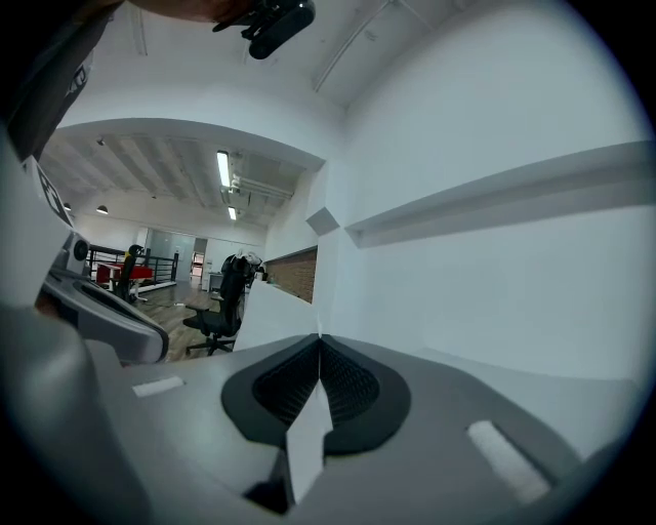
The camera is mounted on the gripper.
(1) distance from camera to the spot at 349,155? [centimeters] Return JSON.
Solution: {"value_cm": 134.9}
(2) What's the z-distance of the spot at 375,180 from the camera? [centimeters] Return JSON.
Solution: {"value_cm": 99.4}
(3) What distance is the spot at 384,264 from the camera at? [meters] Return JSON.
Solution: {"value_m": 1.052}
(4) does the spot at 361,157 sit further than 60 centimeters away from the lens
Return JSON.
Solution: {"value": true}
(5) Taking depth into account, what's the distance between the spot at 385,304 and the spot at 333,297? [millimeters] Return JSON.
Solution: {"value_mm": 399}
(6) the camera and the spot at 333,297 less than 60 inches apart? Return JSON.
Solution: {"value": true}
